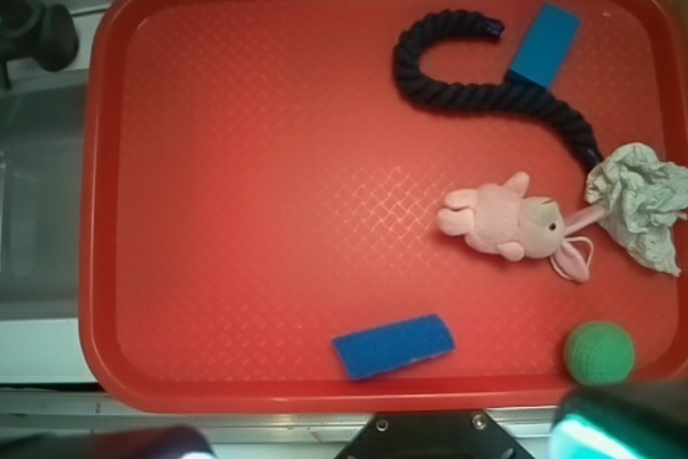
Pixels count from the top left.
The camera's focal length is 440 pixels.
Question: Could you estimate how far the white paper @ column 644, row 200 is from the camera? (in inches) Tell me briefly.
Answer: The white paper @ column 644, row 200 appears at a camera distance of 10.4 inches.

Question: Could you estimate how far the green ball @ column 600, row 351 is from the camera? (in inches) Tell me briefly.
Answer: The green ball @ column 600, row 351 appears at a camera distance of 9.9 inches.

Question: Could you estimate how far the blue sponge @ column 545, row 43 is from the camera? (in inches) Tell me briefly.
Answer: The blue sponge @ column 545, row 43 appears at a camera distance of 11.3 inches.

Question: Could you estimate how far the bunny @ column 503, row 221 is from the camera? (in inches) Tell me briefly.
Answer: The bunny @ column 503, row 221 appears at a camera distance of 10.3 inches.

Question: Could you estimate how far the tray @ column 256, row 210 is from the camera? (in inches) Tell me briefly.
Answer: The tray @ column 256, row 210 appears at a camera distance of 11.2 inches.

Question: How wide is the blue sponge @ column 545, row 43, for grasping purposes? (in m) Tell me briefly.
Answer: The blue sponge @ column 545, row 43 measures 0.030 meters across.

